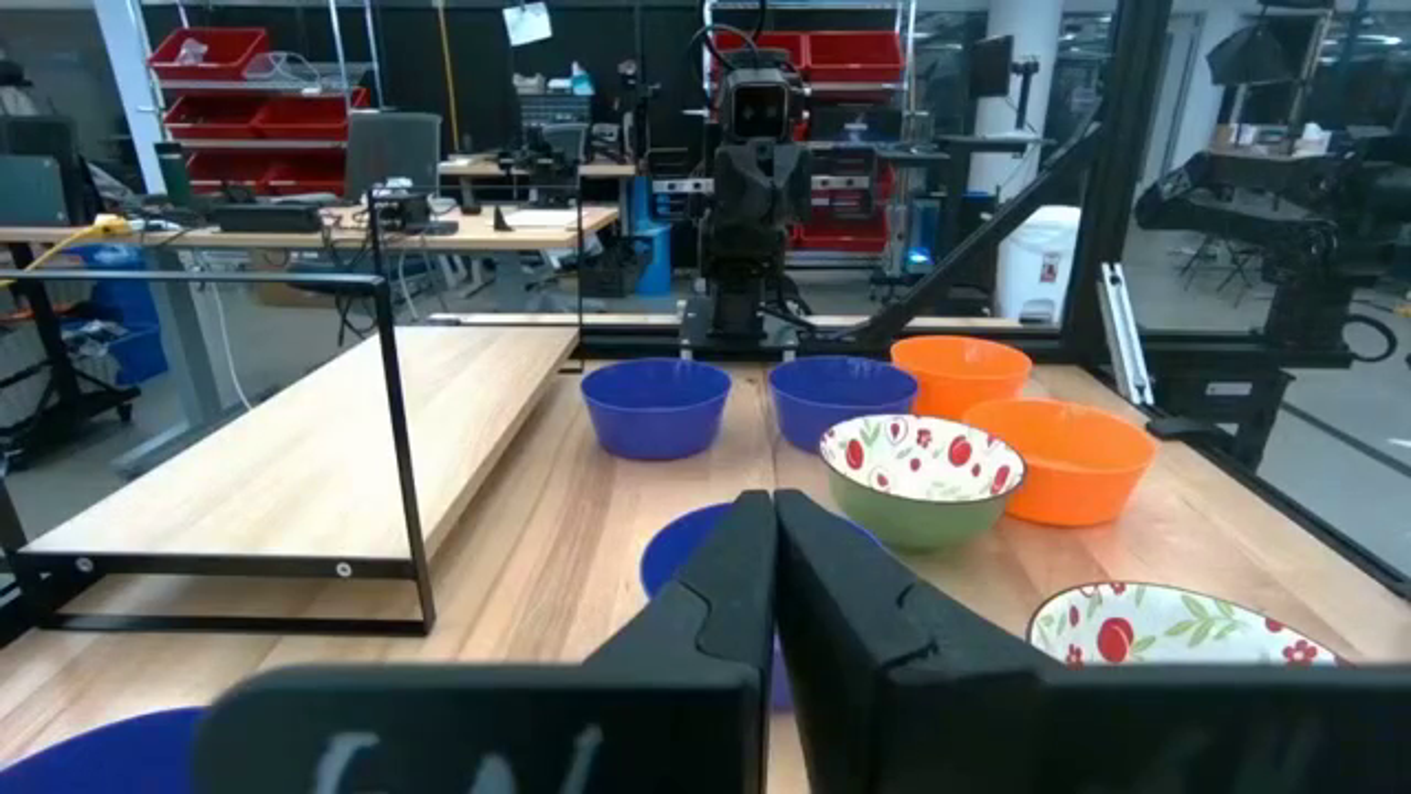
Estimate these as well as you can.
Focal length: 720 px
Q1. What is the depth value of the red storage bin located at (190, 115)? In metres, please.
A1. 3.551 meters

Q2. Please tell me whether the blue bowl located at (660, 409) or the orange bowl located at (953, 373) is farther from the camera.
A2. the orange bowl

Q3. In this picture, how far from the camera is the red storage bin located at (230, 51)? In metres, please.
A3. 3.589 meters

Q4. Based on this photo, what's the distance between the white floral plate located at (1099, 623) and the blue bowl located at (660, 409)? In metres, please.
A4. 0.310 meters

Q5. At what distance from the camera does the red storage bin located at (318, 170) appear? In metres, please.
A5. 3.550 meters

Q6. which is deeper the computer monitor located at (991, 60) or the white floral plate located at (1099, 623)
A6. the computer monitor

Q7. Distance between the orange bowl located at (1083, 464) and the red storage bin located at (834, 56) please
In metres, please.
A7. 3.668 meters

